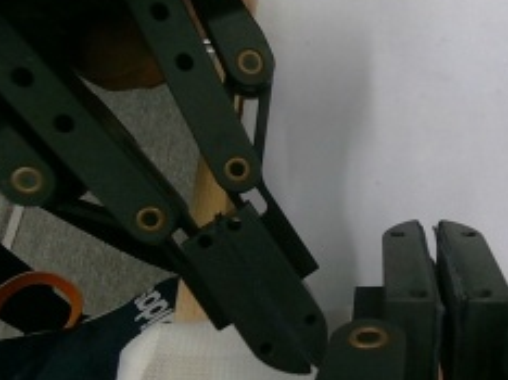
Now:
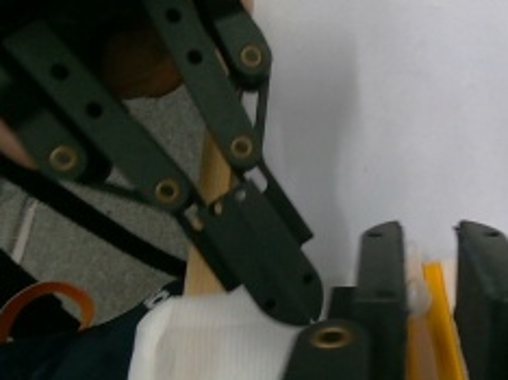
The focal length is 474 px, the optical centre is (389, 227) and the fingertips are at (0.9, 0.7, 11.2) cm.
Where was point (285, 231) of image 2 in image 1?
[285, 262]
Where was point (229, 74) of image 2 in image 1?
[224, 81]
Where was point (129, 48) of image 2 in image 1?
[113, 43]
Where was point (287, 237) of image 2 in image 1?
[287, 270]
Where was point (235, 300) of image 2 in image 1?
[228, 335]
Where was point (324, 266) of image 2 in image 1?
[330, 297]
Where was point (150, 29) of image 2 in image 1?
[133, 27]
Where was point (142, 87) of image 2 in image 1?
[132, 81]
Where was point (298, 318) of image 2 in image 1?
[298, 364]
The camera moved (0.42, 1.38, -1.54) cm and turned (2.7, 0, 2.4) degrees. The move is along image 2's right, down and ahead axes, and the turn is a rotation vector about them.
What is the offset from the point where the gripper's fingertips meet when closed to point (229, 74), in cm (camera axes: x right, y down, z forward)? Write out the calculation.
In image 1: (224, 81)
Lens distortion: small
With the camera's turn undone = (224, 81) rotated by (-2.7, 0, -2.4) degrees = (221, 112)
Shift in y = 112 - 74 = 38 px
Pixels from centre = 112 - 227 = -115 px
Depth = (focal length · move down - pixels from centre · move ahead) / shift = (474 · 1.38 - (-115) · (-1.54)) / 38 = (654.12 - 177.1) / 38 = 477.02 / 38 = 12.6 cm
Right of the camera = (x - centre x) · depth / focal length = (229 - 389) · 12.6 / 474 = -4.3 cm
Down from the camera = (y - centre y) · depth / focal length = (74 - 227) · 12.6 / 474 = -4.1 cm
From the fingertips = (right, down, depth) - fingertips = (-4.3, -4.1, 12.6) - (0.9, 0.7, 11.2) = (-5.2, -4.8, 1.4) cm
Between the fingers? no
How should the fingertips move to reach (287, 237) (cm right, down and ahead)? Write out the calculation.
In image 1: (287, 270)
Lens distortion: small
With the camera's turn undone = (287, 270) rotated by (-2.7, 0, -2.4) degrees = (289, 297)
Shift in y = 297 - 237 = 60 px
Pixels from centre = 297 - 227 = 70 px
Depth = (focal length · move down - pixels from centre · move ahead) / shift = (474 · 1.38 - 70 · (-1.54)) / 60 = (654.12 - (-107.8)) / 60 = 761.92 / 60 = 12.7 cm
Right of the camera = (x - centre x) · depth / focal length = (287 - 389) · 12.7 / 474 = -2.7 cm
Down from the camera = (y - centre y) · depth / focal length = (237 - 227) · 12.7 / 474 = 0.3 cm
From the fingertips = (right, down, depth) - fingertips = (-2.7, 0.3, 12.7) - (0.9, 0.7, 11.2) = (-3.6, -0.4, 1.5) cm
Between the fingers? no
